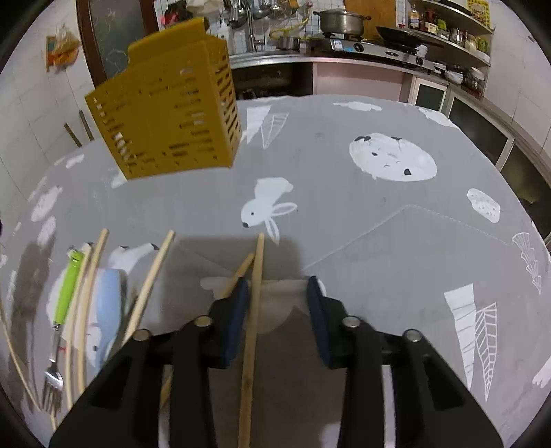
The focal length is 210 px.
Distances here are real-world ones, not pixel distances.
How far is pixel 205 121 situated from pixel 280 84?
0.903m

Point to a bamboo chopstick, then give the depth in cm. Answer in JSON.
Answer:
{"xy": [253, 310], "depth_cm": 11.9}

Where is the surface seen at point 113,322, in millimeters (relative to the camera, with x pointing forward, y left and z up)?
(108, 118, -69)

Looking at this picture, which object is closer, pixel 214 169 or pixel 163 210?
pixel 163 210

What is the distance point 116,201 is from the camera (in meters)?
0.193

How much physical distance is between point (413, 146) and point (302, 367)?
26.6 cm

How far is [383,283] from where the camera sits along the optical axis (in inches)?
4.79

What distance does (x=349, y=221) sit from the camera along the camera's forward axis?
0.153 meters

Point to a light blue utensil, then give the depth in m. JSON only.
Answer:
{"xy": [108, 303], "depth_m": 0.113}

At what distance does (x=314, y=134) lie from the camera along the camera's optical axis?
0.756 feet

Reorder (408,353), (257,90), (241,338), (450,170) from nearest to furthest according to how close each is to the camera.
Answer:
(408,353), (241,338), (450,170), (257,90)

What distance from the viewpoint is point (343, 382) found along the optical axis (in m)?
0.089

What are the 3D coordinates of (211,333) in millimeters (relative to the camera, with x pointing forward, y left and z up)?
(72, 25, -41)

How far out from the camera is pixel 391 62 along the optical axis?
2.398 ft

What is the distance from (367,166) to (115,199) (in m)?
0.280

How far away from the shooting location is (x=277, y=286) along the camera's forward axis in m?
0.129

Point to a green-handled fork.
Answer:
[64, 303]

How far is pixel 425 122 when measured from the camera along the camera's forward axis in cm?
26.1

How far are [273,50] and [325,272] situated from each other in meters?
1.305

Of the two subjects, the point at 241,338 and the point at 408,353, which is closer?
the point at 408,353
